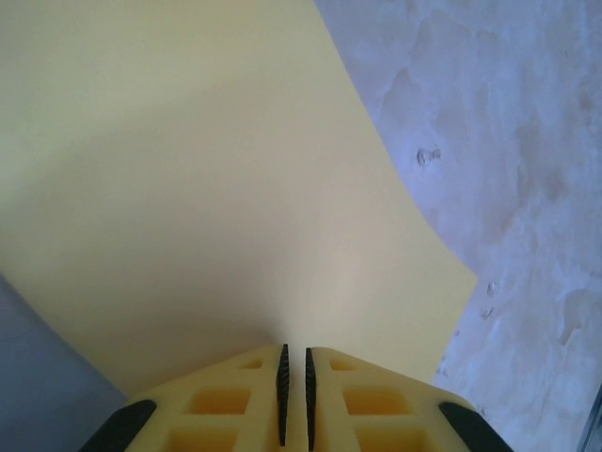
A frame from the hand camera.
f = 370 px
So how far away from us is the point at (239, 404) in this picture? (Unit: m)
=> 0.072m
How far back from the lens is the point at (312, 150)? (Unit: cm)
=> 10.3cm
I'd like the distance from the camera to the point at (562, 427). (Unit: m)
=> 0.210m
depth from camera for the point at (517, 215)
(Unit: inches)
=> 6.9in
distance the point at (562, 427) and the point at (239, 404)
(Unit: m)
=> 0.229m
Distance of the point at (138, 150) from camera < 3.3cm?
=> No
